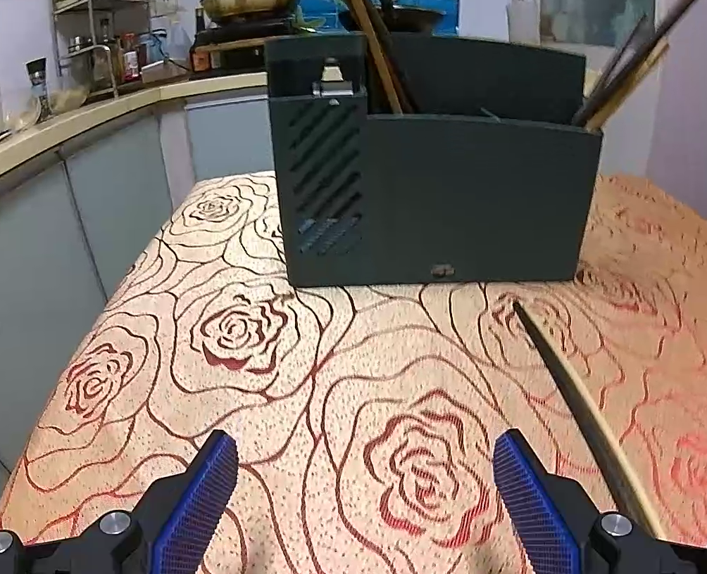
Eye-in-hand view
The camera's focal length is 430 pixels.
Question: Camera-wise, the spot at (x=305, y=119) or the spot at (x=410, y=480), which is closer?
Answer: The spot at (x=410, y=480).

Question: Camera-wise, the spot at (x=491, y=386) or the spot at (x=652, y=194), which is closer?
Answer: The spot at (x=491, y=386).

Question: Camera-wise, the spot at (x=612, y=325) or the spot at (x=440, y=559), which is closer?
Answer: The spot at (x=440, y=559).

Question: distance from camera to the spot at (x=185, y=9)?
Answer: Approximately 132.5 cm.

